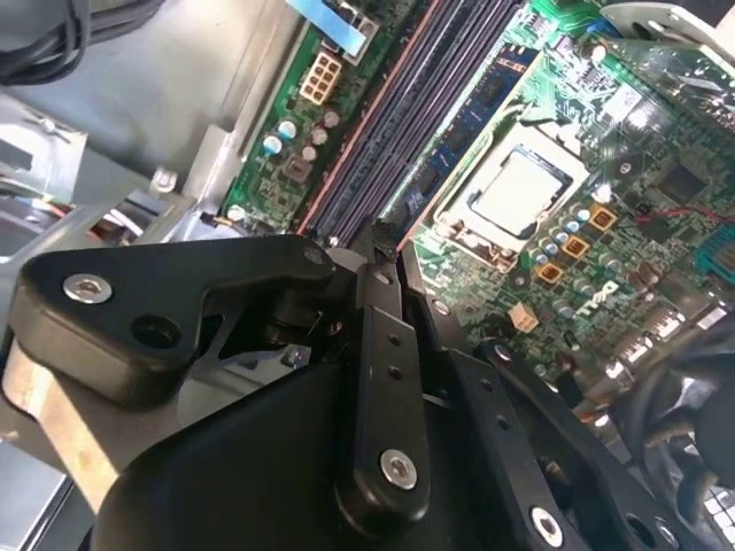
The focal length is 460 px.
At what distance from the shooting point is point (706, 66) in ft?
0.435

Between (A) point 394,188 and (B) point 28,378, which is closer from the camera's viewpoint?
(B) point 28,378

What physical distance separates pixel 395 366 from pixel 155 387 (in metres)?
0.041

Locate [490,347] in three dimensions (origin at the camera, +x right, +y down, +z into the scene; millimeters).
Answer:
(32, 19, 116)

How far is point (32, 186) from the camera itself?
0.176 m

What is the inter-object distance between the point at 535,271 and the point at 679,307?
0.086 metres

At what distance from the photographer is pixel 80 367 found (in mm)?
65

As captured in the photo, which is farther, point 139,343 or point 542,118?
point 542,118

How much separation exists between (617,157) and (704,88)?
6.2cm

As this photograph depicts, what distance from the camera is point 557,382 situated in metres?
0.287

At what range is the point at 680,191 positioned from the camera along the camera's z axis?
0.220 m

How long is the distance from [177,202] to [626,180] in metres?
0.218

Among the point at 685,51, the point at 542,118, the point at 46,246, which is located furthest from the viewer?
the point at 542,118

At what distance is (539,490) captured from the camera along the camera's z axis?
69 mm

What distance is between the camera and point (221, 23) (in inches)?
7.84

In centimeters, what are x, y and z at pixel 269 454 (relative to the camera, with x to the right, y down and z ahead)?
(-1.4, 2.6, 6.4)

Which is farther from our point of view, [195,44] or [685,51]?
[195,44]

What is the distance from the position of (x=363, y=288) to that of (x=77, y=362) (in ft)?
0.216

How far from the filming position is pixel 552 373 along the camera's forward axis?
11.24 inches

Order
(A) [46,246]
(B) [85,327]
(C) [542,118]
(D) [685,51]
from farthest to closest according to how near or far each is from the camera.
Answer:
(C) [542,118], (A) [46,246], (D) [685,51], (B) [85,327]

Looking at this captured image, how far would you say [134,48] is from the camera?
0.670 feet

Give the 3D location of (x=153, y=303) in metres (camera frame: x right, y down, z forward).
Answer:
(-0.035, 0.005, 0.074)

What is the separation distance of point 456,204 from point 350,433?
171 mm
